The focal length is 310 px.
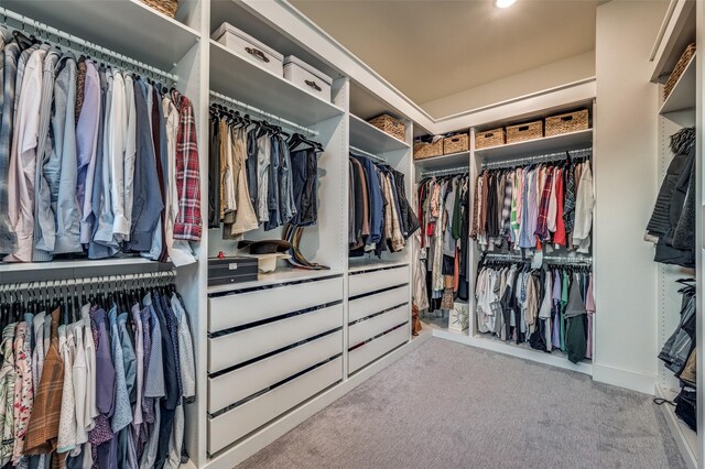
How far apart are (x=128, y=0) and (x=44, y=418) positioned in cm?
151

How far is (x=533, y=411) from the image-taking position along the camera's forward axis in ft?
6.19

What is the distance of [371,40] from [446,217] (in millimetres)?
1802

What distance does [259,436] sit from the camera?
1.56 metres

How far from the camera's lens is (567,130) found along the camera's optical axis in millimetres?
2492

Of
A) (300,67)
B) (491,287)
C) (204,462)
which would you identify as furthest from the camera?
(491,287)

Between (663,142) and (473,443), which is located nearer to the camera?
(473,443)

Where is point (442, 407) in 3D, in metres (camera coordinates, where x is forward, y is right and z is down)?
(1.92, 0.56, 1.08)

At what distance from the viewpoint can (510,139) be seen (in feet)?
9.11

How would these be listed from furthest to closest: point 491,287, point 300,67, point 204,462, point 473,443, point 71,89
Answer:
1. point 491,287
2. point 300,67
3. point 473,443
4. point 204,462
5. point 71,89

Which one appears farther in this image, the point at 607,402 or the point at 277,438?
the point at 607,402

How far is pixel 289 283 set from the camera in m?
1.76

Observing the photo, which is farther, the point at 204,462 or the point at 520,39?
the point at 520,39

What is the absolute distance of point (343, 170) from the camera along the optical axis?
218 cm

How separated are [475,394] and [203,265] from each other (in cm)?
190

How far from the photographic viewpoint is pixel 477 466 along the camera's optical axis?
4.76ft

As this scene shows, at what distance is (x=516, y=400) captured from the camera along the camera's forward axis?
201 centimetres

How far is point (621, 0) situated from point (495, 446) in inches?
122

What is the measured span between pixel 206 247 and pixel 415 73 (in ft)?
9.61

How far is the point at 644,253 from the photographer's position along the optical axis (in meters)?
2.13

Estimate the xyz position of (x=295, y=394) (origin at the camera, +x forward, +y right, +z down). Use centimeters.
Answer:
(178, -33, 93)

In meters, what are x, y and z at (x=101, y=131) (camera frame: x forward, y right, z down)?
(1.16, -0.94, -0.39)

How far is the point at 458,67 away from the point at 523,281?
7.32 ft
